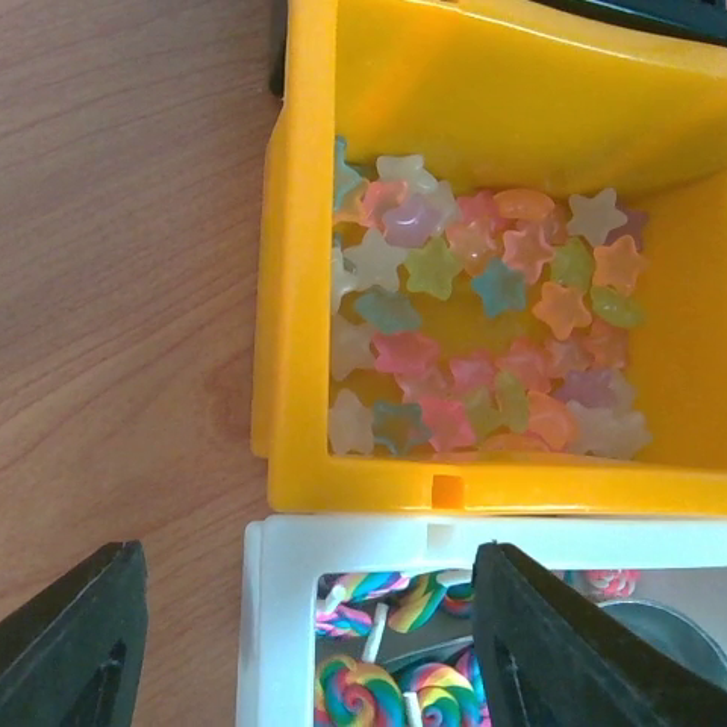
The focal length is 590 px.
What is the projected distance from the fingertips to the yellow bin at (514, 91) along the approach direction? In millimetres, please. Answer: 109
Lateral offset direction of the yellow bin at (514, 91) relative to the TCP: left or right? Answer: right
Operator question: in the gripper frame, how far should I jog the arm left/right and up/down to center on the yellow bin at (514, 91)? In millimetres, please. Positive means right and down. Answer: 56, -72
